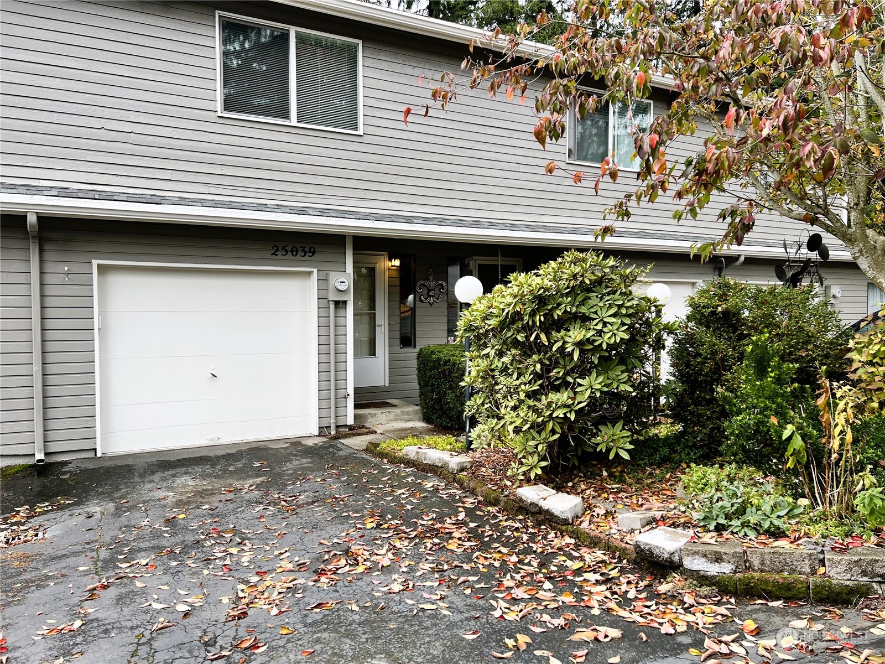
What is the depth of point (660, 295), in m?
5.594
